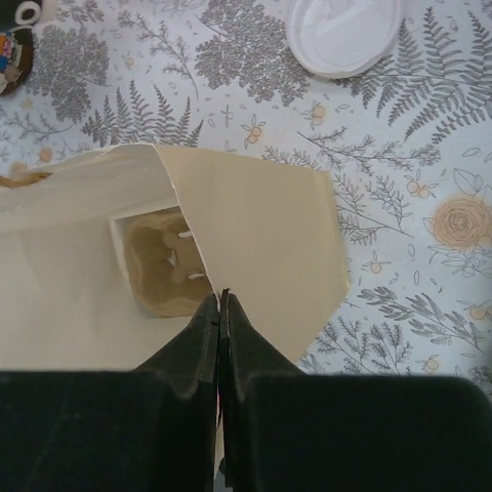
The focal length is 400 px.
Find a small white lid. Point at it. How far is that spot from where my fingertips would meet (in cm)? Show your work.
Where the fingertips would meet: pixel (221, 302), depth ~ 14.9 cm
Small white lid: pixel (339, 38), depth ~ 33.5 cm
Ahead = object depth - fingertip depth = 33.5 - 14.9 = 18.6 cm
Right of the fingertips ~ 9.8 cm
Down from the fingertips ~ -19.7 cm
Straight-line distance = sqrt(ahead**2 + right**2 + down**2) = sqrt(18.6**2 + 9.8**2 + (-19.7)**2) = 28.8 cm
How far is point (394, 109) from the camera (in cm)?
33.7
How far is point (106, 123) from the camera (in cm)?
45.3
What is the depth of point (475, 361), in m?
0.343
